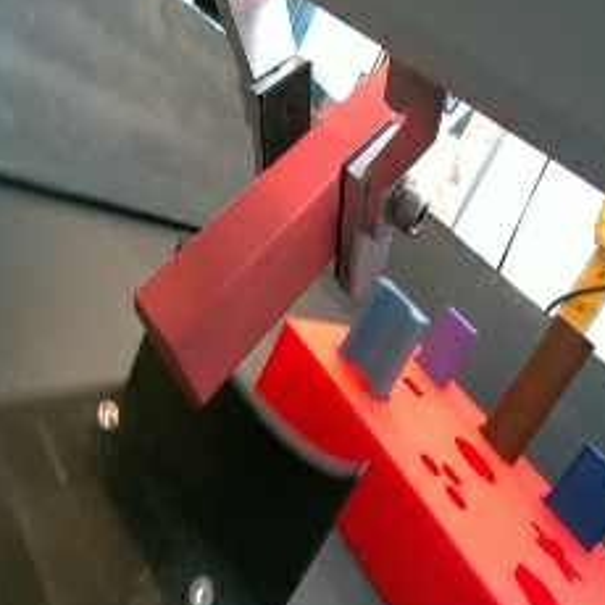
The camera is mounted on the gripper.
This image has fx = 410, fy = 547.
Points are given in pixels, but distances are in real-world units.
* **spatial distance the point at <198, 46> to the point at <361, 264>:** 0.438 m.
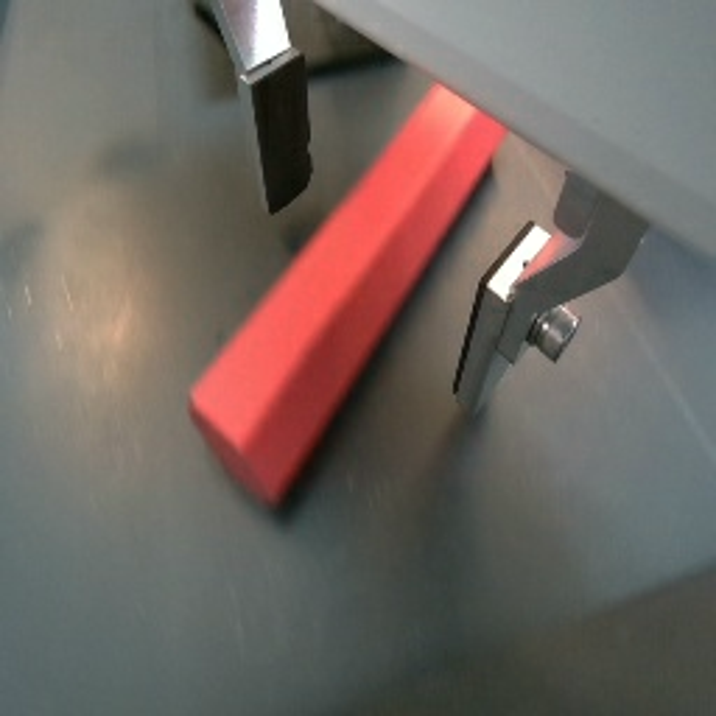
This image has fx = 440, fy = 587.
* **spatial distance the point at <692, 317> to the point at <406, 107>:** 0.135 m.
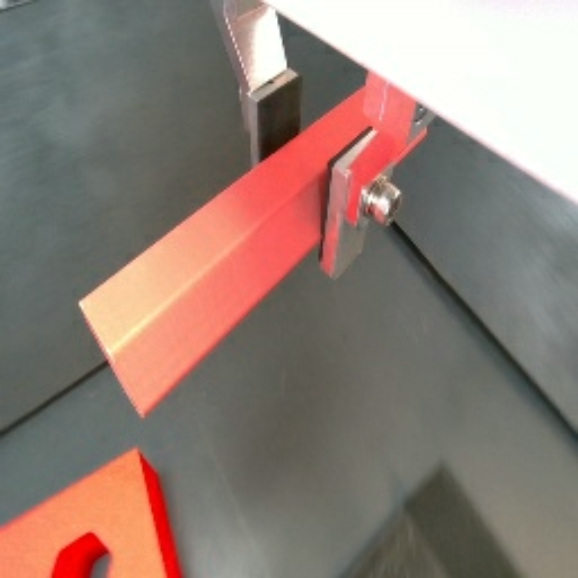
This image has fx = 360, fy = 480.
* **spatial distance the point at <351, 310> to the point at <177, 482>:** 0.189 m.
